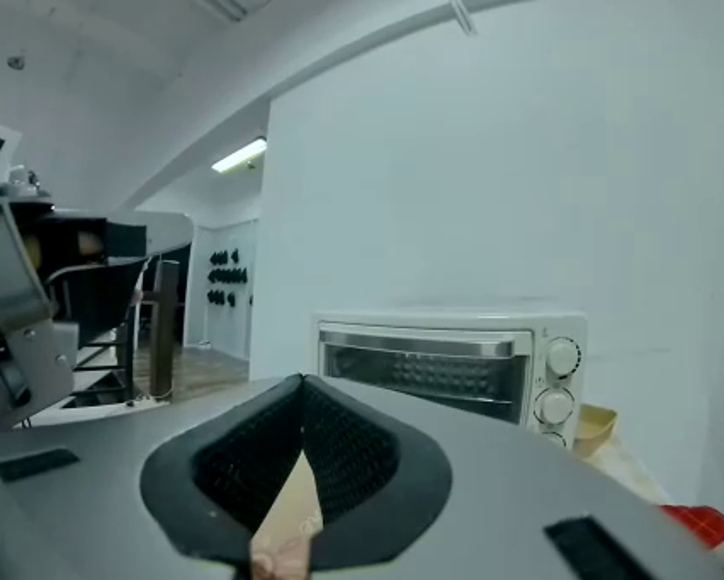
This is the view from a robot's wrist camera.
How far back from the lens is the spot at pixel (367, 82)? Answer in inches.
32.9 in
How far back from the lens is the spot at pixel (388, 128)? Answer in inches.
31.4 in
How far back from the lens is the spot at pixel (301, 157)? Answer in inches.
38.1 in
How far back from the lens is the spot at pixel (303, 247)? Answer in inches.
36.8 in
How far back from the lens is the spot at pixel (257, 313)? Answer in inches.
40.4 in
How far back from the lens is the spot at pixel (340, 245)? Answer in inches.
34.1 in
